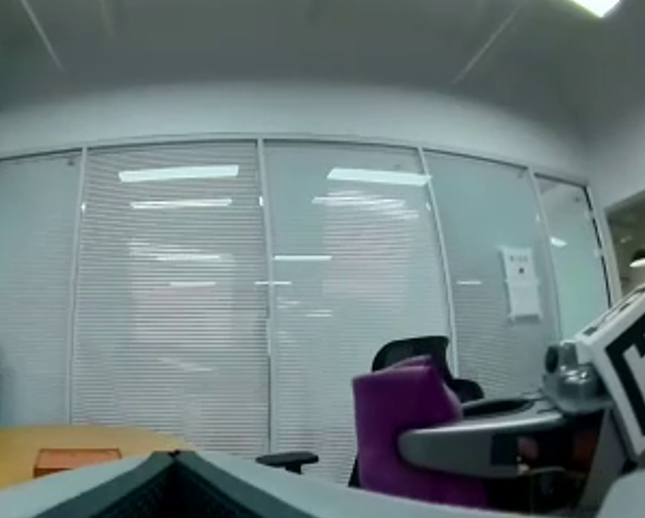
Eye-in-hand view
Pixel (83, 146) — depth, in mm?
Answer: 1668
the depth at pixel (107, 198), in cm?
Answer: 165.7
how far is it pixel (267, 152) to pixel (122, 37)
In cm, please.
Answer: 154.9
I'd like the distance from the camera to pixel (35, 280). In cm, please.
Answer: 138.0
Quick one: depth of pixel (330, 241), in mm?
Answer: 2046
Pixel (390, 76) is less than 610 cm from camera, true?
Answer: Yes.
